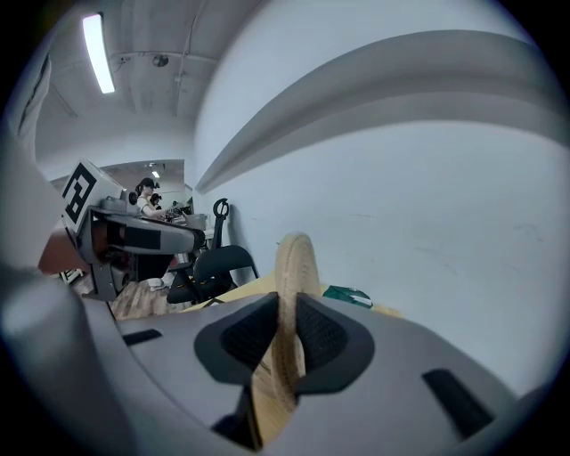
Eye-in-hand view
Prompt: I'd like to know the distance between the surface at (183,125) and the surface at (283,295). I need it in centimeters. A rough figure will do. Leave out the unit.
Response: 377

Prompt: Between the surface at (394,239) and the beige slipper @ (293,268), which is further from where the shot was taken?
Response: surface at (394,239)

Prompt: What distance is the surface at (283,295) from the camera at (centimeters)? A rough figure will do. Leave out the unit.
Response: 11

Prompt: Can you estimate how far the surface at (394,239) is from the beige slipper @ (293,268) (centimeters)? A rough figure will do. Leave out the unit.
Response: 38

